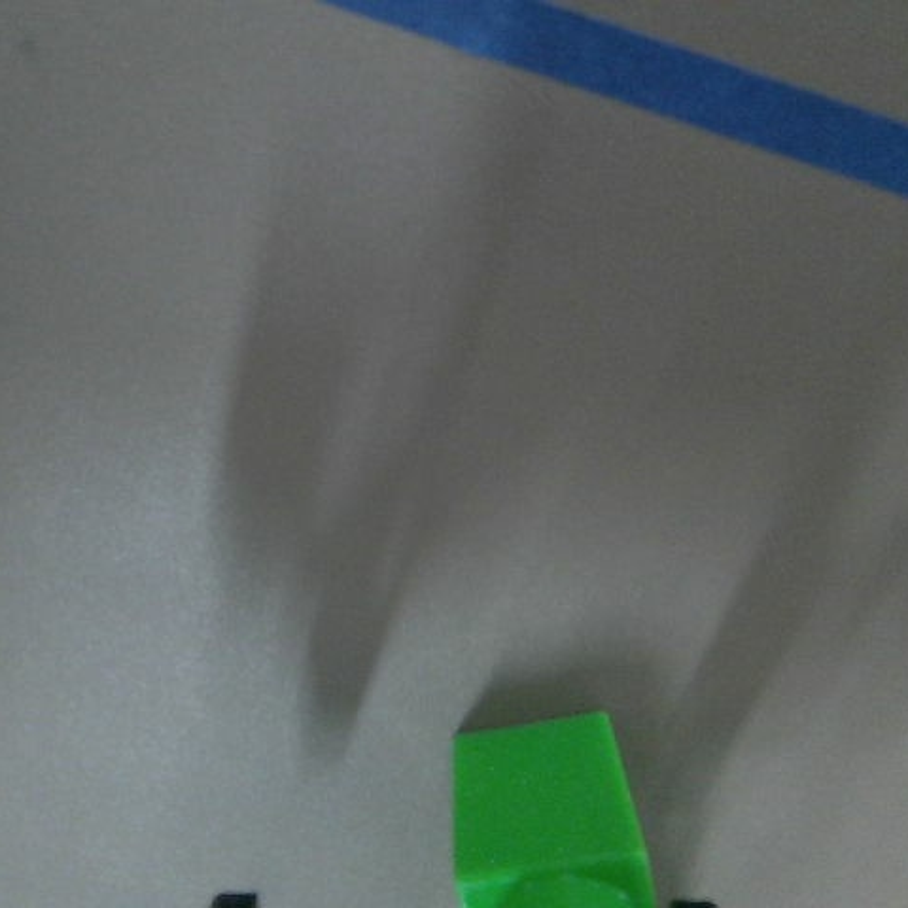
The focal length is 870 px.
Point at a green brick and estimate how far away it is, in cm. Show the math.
Pixel: (551, 804)
Edge pixels: (453, 810), (636, 810)
Apparent size = 636 − 453 = 183 px
True size ≈ 3.2 cm
Depth = focal length × true size / apparent size = 870 × 3.2 / 183 = 15.2 cm
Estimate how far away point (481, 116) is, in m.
0.143
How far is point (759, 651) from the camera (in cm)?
16.8
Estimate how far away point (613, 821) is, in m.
0.149
